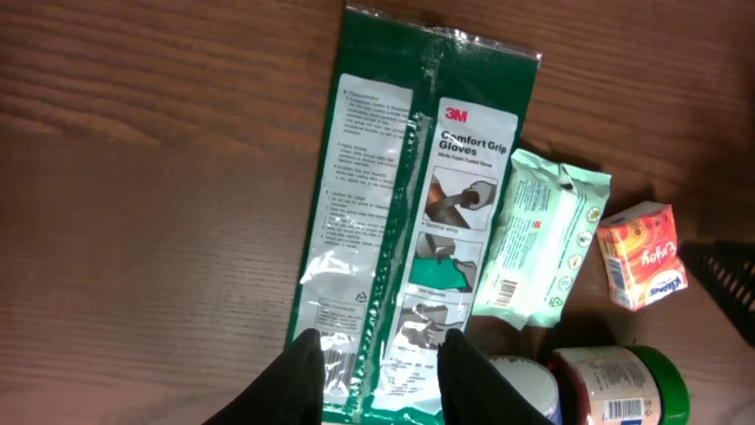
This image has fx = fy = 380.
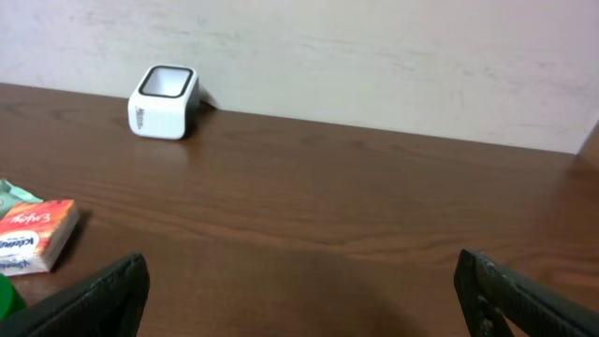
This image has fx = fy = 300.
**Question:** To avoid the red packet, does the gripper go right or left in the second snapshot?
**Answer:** Right.

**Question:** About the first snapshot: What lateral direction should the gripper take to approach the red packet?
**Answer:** Right.

